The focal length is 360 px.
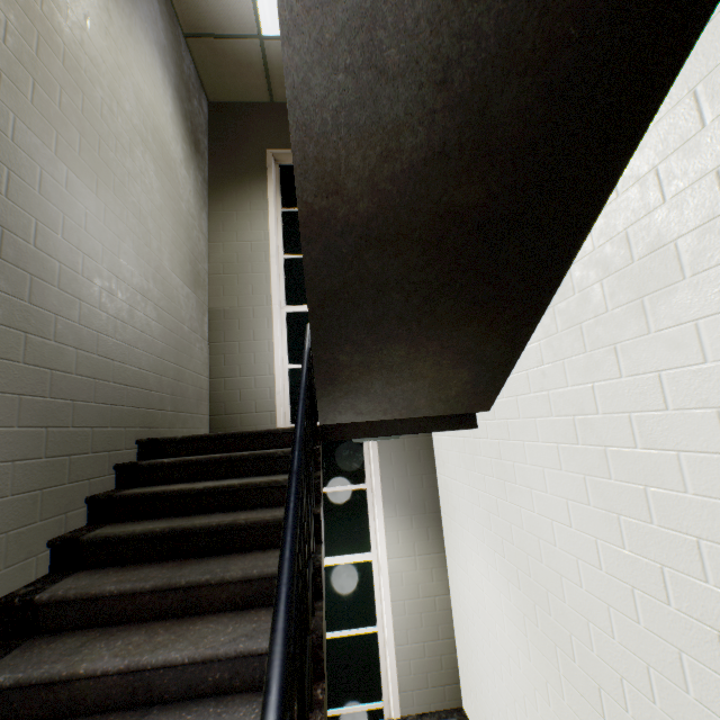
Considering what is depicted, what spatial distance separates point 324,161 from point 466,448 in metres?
3.16

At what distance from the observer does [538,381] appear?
2428mm

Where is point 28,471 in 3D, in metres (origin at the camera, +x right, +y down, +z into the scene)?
(-1.74, 0.59, 1.89)

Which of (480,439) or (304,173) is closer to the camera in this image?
(304,173)

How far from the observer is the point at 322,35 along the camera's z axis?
1.19m

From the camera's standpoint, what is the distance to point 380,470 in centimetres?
486

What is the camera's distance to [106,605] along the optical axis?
1.72 m

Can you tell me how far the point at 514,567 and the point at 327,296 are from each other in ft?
8.67

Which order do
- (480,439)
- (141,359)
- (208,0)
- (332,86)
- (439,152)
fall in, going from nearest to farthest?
(332,86) → (439,152) → (141,359) → (480,439) → (208,0)

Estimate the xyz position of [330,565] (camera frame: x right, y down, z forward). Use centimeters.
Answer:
(-39, 271, 476)

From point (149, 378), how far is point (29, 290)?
1.39 metres

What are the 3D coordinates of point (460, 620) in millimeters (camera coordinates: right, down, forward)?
(1203, 3111, 4301)

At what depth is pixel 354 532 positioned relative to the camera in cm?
486

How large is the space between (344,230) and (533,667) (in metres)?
3.40

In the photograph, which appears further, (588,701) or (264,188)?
(264,188)

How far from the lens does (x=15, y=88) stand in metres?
1.96

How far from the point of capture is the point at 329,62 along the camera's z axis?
1.24m

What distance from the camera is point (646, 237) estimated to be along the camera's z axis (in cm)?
157

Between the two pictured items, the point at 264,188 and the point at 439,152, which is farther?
the point at 264,188

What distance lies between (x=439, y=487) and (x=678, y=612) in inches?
133

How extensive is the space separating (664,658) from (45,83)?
4.48m

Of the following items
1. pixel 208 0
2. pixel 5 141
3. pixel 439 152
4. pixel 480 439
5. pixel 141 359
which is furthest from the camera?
pixel 208 0

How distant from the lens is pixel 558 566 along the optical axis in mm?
2332
